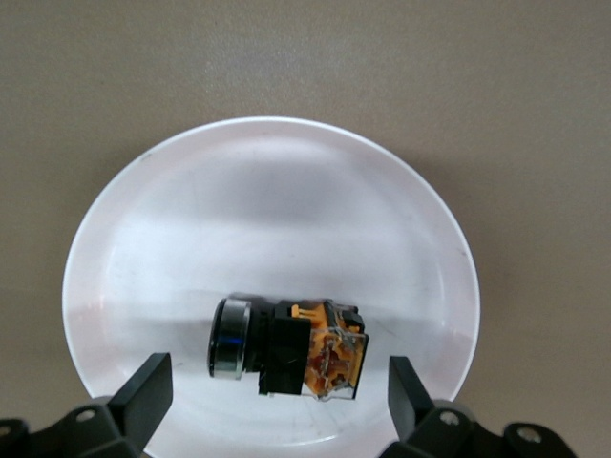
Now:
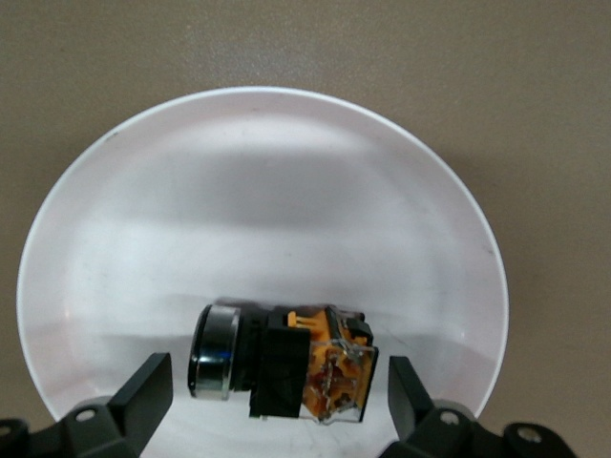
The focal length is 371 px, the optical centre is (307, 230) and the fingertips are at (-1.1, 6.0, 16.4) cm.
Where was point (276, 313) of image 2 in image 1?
[281, 306]
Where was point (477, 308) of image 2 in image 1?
[454, 302]
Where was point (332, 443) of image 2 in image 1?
[330, 422]
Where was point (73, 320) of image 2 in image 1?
[106, 311]
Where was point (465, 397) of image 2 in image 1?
[445, 379]
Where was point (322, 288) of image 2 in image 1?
[320, 284]
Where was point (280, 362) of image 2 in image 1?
[285, 346]
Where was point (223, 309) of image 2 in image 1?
[236, 302]
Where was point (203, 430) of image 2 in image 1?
[217, 409]
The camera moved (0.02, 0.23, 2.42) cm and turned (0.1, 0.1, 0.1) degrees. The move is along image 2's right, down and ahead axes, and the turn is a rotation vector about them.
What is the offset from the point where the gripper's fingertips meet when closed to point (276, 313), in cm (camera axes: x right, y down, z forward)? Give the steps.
Same point in image 1: (281, 306)
Lens distortion: small
Without the rotation = (281, 306) rotated by (-0.1, -0.1, -0.1) degrees = (280, 307)
Disparity in y = 307 − 313 = -6 px, too small to triangulate
Estimated depth ≈ 15.0 cm
Right of the camera = (x − centre x) × depth / focal length = (276 − 307) × 15.0 / 371 = -1.3 cm
Down from the camera = (y − centre y) × depth / focal length = (313 − 230) × 15.0 / 371 = 3.4 cm
From the fingertips = (right, down, depth) − fingertips = (-1.3, 3.4, 15.0) − (-1.1, 6.0, 16.4) = (-0.2, -2.6, -1.4) cm
Between the fingers? no
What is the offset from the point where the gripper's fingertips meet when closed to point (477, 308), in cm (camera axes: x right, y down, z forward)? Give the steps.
Same point in image 1: (454, 302)
Lens distortion: small
Without the rotation = (454, 302) rotated by (-0.1, -0.1, -0.1) degrees = (453, 302)
Disparity in x = 453 − 477 = -24 px
Pixels from centre = 453 − 307 = 146 px
Depth = (focal length × move right − pixels from centre × move ahead) / disparity = (371 × 0.02 − 146 × 2.42) / (-24) = (7.42 − 353.32) / (-24) = -345.9 / (-24) = 14.4 cm
Right of the camera = (x − centre x) × depth / focal length = (477 − 307) × 14.4 / 371 = 6.6 cm
Down from the camera = (y − centre y) × depth / focal length = (308 − 230) × 14.4 / 371 = 3.0 cm
From the fingertips = (right, down, depth) − fingertips = (6.6, 3.0, 14.4) − (-1.1, 6.0, 16.4) = (7.7, -3.0, -2.0) cm
Between the fingers? no
